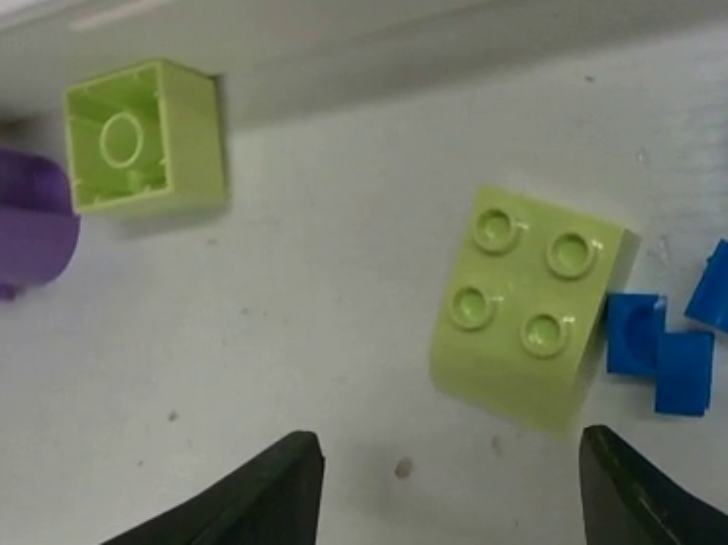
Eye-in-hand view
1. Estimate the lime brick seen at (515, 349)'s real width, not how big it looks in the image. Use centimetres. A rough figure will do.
Around 3 centimeters
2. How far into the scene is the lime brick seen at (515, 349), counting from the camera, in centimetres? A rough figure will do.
Around 15 centimeters
